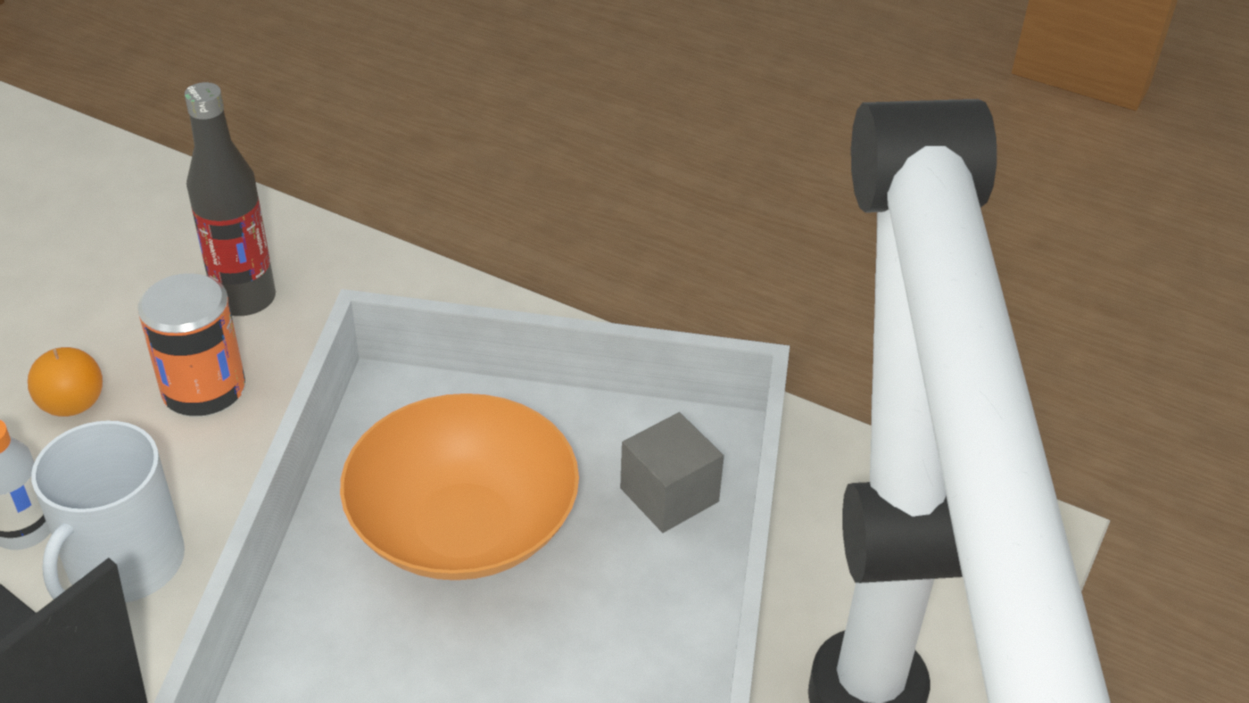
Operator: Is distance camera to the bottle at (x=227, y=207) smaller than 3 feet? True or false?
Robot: False.
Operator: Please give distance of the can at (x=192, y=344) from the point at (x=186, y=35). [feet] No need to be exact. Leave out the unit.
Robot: 7
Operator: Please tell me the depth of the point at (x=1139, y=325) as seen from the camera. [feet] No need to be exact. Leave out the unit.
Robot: 8
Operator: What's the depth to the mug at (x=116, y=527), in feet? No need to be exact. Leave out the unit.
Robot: 4
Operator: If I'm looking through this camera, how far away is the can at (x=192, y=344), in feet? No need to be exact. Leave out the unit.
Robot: 4
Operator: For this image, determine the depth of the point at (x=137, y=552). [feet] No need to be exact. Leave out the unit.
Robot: 4
